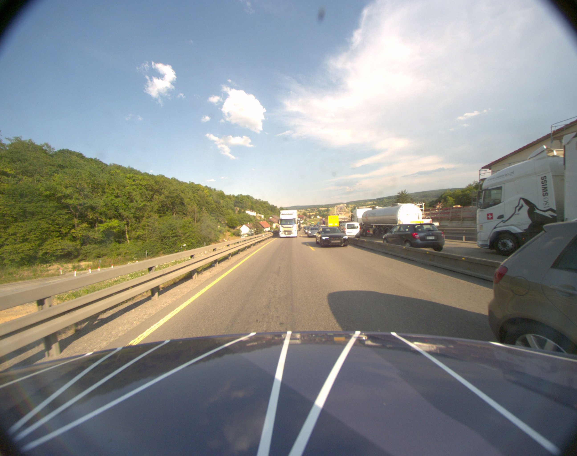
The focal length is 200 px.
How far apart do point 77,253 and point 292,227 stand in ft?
180

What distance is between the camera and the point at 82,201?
45673 millimetres

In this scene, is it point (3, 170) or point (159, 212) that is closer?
point (3, 170)

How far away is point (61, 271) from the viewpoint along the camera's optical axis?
43241 millimetres

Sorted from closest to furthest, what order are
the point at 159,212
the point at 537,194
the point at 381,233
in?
1. the point at 537,194
2. the point at 381,233
3. the point at 159,212

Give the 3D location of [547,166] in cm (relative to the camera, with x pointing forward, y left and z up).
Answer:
(701, -892, 220)

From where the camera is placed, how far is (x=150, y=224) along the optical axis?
198ft

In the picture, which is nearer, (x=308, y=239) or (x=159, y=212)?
(x=308, y=239)

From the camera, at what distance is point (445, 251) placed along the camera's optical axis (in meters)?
9.77

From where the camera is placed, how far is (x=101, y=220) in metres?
56.9

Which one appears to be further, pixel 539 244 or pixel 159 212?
pixel 159 212

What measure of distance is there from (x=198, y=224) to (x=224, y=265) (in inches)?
2741

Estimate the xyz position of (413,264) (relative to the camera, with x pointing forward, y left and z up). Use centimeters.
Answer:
(789, -483, -133)

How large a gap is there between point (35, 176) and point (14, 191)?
70.2 ft

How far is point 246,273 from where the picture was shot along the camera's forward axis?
24.3 feet

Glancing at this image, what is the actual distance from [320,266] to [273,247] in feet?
27.4

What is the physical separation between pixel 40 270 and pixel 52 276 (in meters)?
5.58

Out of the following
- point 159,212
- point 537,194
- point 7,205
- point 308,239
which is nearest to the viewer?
point 537,194

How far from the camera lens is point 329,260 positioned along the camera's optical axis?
9.52m

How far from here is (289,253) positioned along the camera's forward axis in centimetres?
1275

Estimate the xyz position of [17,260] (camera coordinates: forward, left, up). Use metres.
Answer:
(42.16, 56.60, -6.37)

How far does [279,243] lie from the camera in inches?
793

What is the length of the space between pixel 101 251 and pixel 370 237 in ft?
201
